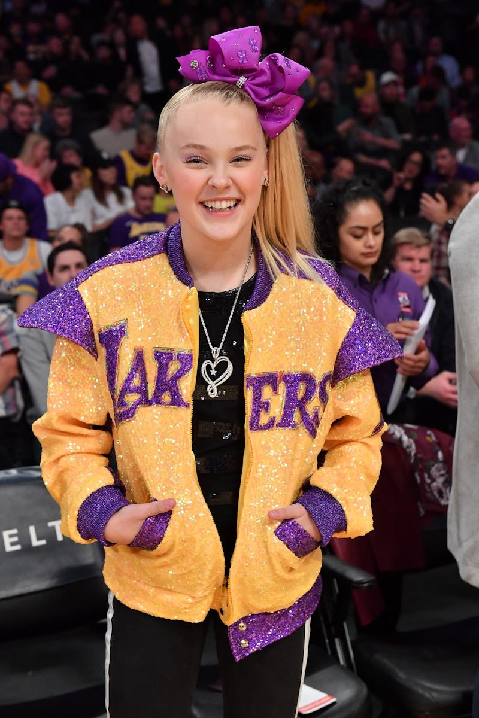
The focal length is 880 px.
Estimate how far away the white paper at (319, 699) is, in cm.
202.5
